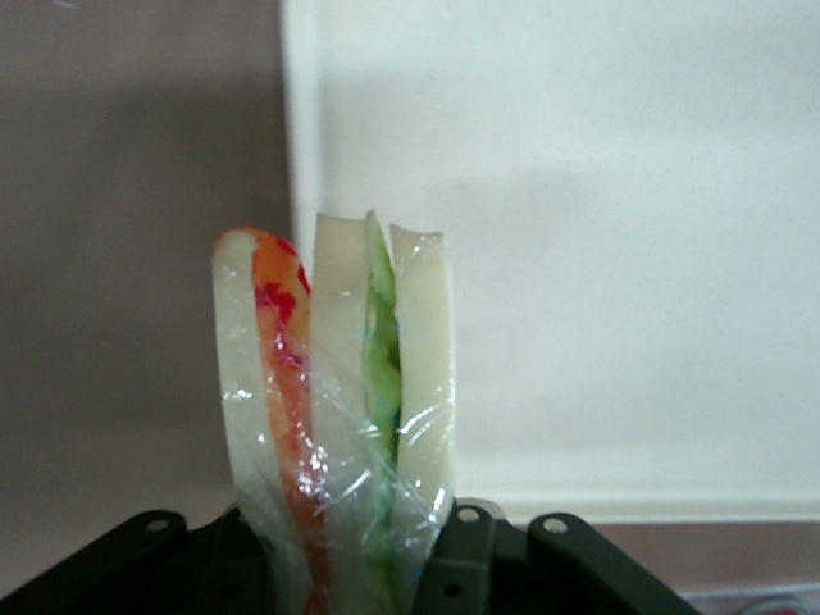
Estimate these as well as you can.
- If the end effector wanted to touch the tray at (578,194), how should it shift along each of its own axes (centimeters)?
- Right: 7.9 centimeters; up: 9.3 centimeters; forward: 5.3 centimeters
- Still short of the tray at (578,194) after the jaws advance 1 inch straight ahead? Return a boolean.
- True
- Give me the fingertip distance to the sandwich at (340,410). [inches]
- ~3.0 inches
